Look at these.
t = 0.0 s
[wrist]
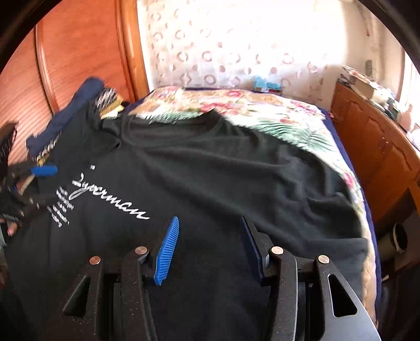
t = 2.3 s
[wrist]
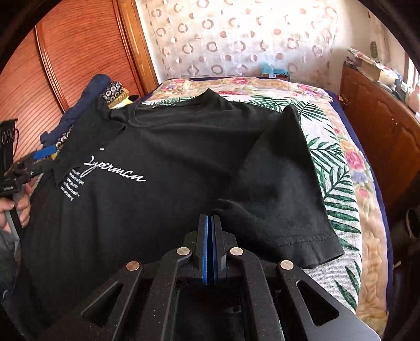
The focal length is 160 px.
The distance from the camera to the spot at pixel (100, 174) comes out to 188 mm.
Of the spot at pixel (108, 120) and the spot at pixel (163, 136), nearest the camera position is the spot at pixel (163, 136).
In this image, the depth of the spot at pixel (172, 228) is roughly 127 mm.
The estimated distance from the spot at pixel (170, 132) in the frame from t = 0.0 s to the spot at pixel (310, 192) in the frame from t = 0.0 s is 245 mm.
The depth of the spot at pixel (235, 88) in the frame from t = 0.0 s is 1678 mm.
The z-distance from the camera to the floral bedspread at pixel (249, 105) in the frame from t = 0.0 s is 989 mm.
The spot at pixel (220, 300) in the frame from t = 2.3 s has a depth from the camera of 84 mm.
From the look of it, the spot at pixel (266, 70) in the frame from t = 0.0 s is 1415 mm from the camera.
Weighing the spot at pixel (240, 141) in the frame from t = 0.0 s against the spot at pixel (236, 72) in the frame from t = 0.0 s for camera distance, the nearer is the spot at pixel (240, 141) in the frame from t = 0.0 s.
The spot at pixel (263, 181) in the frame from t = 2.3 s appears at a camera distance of 128 mm.
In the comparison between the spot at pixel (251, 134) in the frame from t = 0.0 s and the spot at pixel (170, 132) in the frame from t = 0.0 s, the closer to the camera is the spot at pixel (251, 134) in the frame from t = 0.0 s.
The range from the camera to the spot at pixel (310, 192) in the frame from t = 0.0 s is 166 mm.
